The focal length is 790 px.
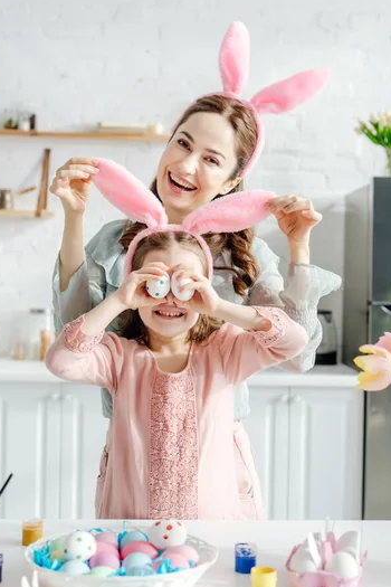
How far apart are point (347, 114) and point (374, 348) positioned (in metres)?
2.60

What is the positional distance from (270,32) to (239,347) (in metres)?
2.43

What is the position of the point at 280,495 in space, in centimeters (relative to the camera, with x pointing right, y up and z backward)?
(33, -79, -310)

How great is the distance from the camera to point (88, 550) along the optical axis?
1.08 meters

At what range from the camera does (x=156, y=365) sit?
1.53 meters

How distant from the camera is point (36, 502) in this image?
3.07m

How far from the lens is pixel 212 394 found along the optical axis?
4.94ft

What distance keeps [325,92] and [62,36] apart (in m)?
1.21

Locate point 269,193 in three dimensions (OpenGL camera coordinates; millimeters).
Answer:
(137, 184, -1470)

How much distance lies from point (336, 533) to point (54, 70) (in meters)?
2.73

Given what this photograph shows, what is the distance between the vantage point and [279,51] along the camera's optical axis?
11.8 ft

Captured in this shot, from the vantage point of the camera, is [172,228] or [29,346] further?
[29,346]

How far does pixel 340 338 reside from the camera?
3.64 m

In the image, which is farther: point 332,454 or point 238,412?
point 332,454

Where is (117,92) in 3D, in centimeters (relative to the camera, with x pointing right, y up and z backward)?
(-35, 90, -355)

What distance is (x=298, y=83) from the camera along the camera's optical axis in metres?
1.62

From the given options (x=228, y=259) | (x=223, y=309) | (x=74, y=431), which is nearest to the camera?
(x=223, y=309)

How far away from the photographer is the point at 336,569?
1.09 metres

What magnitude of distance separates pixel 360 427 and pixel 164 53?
6.02 feet

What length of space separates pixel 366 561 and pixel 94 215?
2526mm

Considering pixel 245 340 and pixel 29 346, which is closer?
pixel 245 340

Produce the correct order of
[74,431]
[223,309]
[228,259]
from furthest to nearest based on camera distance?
1. [74,431]
2. [228,259]
3. [223,309]

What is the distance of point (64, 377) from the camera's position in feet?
4.64
